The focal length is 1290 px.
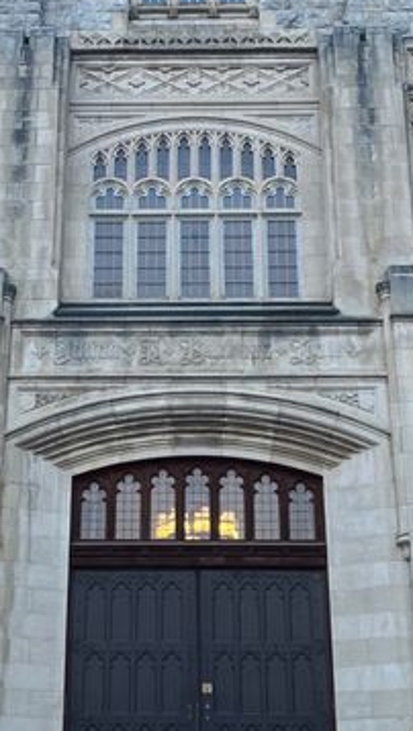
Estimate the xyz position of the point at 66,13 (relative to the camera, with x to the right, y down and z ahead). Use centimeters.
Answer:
(-224, -563, 2027)

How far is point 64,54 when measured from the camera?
757 inches

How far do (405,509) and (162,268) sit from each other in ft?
16.4

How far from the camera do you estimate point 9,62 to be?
62.4 ft

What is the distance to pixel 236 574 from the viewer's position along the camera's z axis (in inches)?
678

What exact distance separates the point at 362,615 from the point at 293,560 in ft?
3.84

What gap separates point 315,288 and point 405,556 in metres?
4.11

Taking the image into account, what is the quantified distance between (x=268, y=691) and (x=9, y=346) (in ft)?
18.4

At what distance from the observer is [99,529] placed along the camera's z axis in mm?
17307

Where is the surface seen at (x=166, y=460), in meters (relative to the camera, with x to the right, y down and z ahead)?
(-0.54, 1.27, 17.56)

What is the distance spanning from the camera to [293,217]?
61.9 ft

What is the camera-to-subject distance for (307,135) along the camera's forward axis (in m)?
19.3

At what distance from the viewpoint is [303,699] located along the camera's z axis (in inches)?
659

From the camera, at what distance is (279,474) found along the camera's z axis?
17.6 meters

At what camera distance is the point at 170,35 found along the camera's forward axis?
1996 centimetres

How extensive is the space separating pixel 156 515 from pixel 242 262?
3.88 metres

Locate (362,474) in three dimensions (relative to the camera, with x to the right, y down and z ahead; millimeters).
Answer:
(2037, 1416, 17081)

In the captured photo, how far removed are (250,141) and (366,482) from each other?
5.58 m
